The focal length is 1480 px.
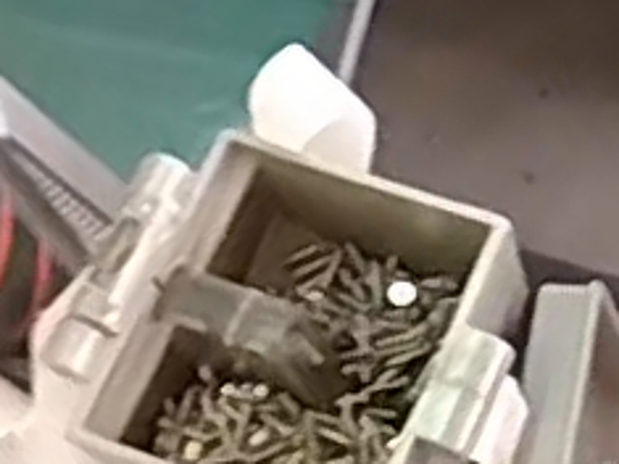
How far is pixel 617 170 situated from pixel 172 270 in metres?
1.04

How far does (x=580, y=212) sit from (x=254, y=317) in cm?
103.4

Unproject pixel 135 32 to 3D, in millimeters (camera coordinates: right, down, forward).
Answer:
(-67, -78, 595)

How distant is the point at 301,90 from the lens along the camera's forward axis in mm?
266

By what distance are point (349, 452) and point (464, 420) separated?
0.04 meters

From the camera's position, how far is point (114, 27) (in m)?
0.59

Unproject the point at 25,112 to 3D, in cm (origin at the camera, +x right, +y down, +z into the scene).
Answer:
(-7.0, -2.9, 37.8)

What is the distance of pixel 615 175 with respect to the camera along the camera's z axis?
1259mm

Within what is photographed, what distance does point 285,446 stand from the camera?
0.863 feet

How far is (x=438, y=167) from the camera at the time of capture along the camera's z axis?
1.32 metres

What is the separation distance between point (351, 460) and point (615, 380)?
0.07 m

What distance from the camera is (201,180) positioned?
0.26 metres

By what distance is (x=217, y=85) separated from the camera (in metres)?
0.61

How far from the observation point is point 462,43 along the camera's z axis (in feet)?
4.37

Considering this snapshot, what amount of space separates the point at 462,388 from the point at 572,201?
41.15 inches

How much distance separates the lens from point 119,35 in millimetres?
595

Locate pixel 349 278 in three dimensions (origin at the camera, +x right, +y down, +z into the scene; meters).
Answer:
(0.008, 0.009, 0.285)
